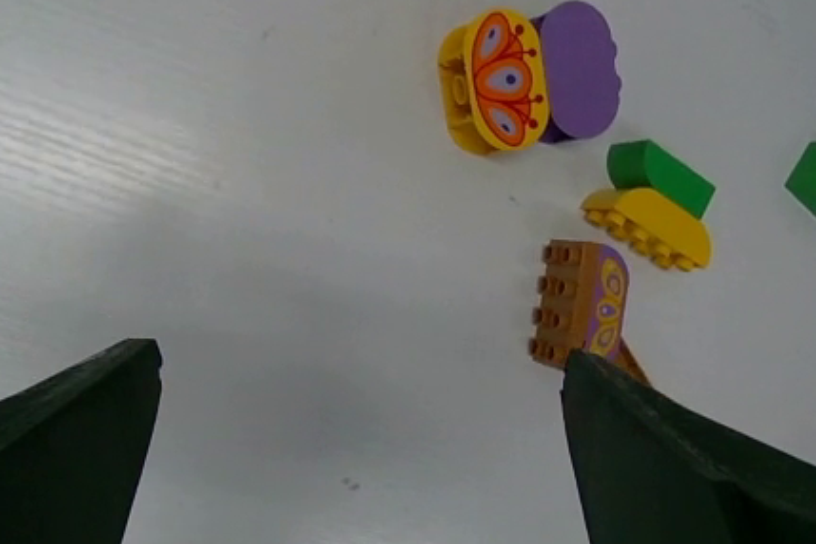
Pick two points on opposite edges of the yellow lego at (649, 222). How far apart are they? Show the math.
Actual span: about 6.6 cm
Endpoints: (597, 190), (708, 260)
Span in pixels = sqrt((708 - 597)^2 + (260 - 190)^2) = 131 px
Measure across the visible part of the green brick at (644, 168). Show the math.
Actual span: about 5.5 cm
Endpoints: (607, 154), (712, 194)
Span in pixels = sqrt((712 - 607)^2 + (194 - 154)^2) = 112 px
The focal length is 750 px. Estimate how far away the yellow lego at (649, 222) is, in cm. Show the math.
Distance = focal length * actual span / span in pixels = 750 * 6.6 / 131 = 37.8 cm
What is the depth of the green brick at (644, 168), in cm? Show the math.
Distance = focal length * actual span / span in pixels = 750 * 5.5 / 112 = 36.8 cm
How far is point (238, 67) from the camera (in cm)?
32.7
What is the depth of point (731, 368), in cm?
42.4
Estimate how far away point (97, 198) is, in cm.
31.4
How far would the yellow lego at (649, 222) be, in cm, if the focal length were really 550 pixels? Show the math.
Distance = focal length * actual span / span in pixels = 550 * 6.6 / 131 = 27.7 cm
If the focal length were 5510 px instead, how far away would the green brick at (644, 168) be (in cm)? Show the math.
Distance = focal length * actual span / span in pixels = 5510 * 5.5 / 112 = 270.6 cm
